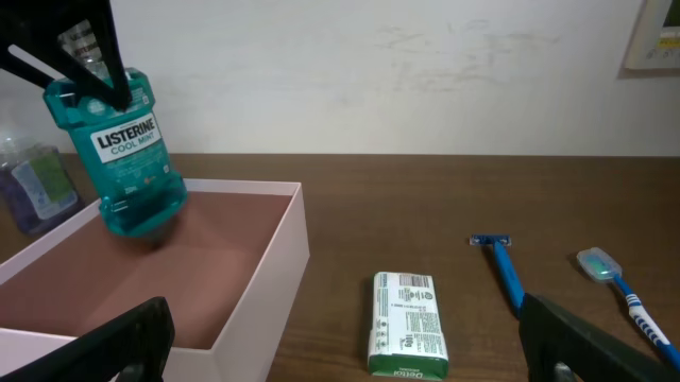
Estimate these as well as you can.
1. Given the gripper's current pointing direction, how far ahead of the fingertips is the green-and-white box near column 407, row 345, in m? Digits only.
0.107
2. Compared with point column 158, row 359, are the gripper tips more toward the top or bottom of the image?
Top
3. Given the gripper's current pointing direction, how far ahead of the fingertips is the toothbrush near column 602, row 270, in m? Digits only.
0.194
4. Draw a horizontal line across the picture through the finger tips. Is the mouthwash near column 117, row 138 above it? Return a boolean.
True
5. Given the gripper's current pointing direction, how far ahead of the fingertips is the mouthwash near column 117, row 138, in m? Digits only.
0.187
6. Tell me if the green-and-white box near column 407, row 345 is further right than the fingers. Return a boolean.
True
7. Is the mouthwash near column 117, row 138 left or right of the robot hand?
left
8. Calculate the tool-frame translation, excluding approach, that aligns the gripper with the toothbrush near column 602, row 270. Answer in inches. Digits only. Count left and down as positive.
(-9.9, 5.3)
